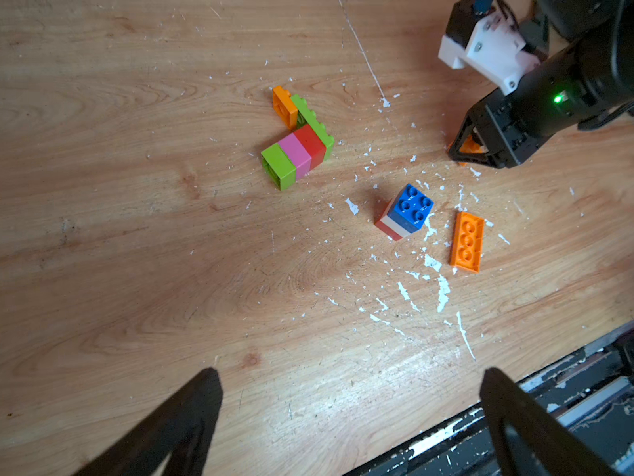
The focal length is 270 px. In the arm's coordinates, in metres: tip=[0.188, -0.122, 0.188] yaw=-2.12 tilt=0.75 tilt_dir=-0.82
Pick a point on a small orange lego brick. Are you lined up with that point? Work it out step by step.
Small orange lego brick: at (470, 225)
Where the gripper would land if it went straight down: (305, 332)
Error right in the image ≈ 0.193 m
Error up in the image ≈ 0.110 m
Image right, in the arm's axes = (cos(yaw), sin(yaw)) = (cos(-2.12), sin(-2.12)) = (-0.522, -0.853)
Image up, in the arm's axes = (-sin(yaw), cos(yaw)) = (0.853, -0.522)
Move = error right × image right + error up × image up = 0.193 × (-0.522, -0.853) + 0.110 × (0.853, -0.522) = (-0.007, -0.222) m
New position = tip + move = (0.188, -0.122) + (-0.007, -0.222) = (0.181, -0.344) m
Length of the move = √((-0.007)² + (-0.222)²) = 0.222 m
Lined up (within 0.02 m)? 0.222 ≥ 0.02, so no
